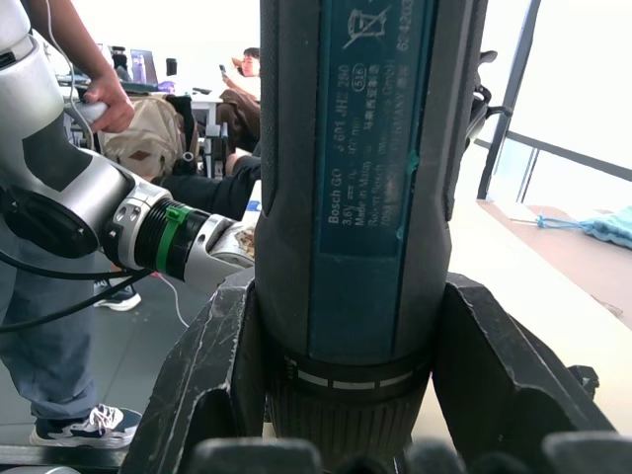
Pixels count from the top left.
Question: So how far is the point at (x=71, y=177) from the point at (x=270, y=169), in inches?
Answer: I get 10.7 in.

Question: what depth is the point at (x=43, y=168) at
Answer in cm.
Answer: It's about 26.4 cm away.

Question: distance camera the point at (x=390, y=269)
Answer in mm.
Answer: I'd say 64 mm.

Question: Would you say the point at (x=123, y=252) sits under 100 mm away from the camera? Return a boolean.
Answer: False

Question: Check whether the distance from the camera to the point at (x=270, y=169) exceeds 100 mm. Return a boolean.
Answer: False

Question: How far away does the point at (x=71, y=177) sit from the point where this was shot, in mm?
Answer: About 277 mm.

